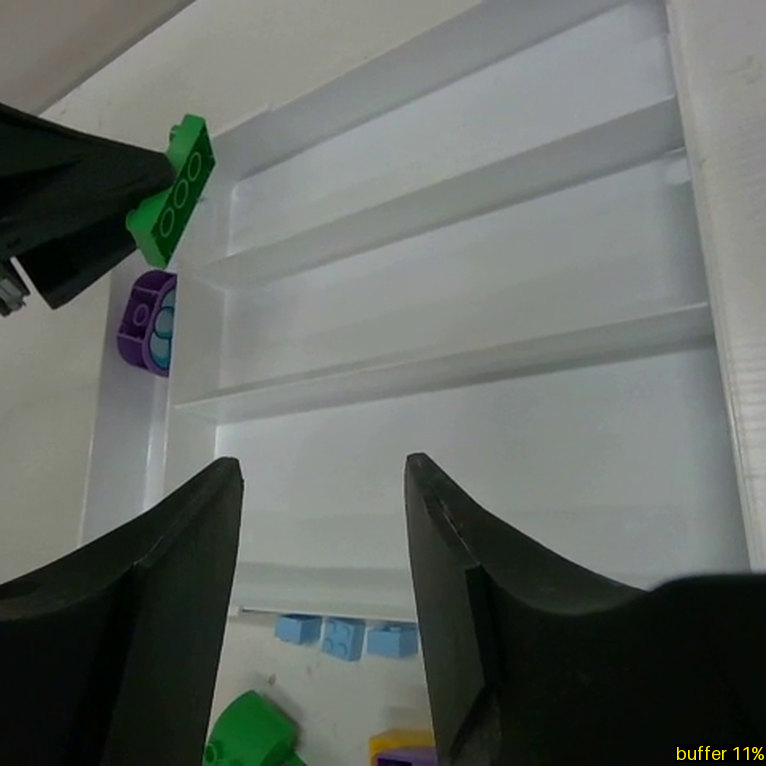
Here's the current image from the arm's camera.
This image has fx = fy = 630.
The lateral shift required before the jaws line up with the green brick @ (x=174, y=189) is 69 millimeters to the left.
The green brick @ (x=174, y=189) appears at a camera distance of 277 millimeters.
